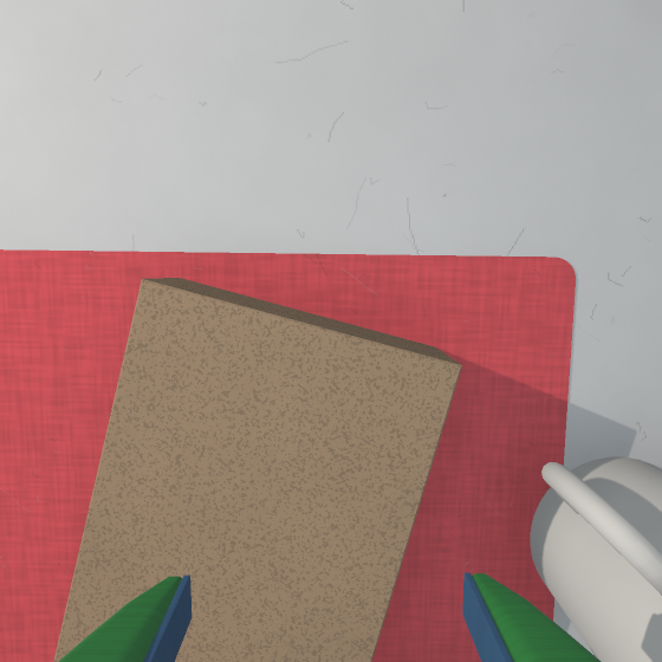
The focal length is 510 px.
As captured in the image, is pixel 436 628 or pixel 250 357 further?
pixel 436 628

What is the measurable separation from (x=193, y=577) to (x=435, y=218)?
7.47 inches

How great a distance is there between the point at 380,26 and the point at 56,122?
0.511 feet

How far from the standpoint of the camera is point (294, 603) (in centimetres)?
20.8

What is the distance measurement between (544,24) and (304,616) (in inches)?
11.02

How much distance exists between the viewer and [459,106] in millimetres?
236

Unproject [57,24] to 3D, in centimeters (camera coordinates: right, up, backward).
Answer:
(-12.4, 14.0, -23.2)

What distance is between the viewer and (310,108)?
0.236 meters

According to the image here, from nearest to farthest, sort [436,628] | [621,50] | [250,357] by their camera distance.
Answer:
[250,357] → [621,50] → [436,628]

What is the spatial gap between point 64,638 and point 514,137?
0.294m

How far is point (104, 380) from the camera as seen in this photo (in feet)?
0.818

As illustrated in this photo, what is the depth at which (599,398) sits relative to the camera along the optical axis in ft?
0.828

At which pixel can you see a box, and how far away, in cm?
(259, 475), 20.2 cm

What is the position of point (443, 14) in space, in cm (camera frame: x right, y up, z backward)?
(5.1, 14.4, -23.2)

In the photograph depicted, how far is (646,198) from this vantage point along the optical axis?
9.50 inches

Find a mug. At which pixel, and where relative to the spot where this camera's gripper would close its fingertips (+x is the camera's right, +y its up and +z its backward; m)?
(592, 565), offset (0.106, -0.024, -0.069)

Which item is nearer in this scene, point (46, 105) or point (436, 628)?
point (46, 105)

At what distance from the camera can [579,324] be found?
0.248 m

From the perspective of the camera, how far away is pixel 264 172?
23.9cm
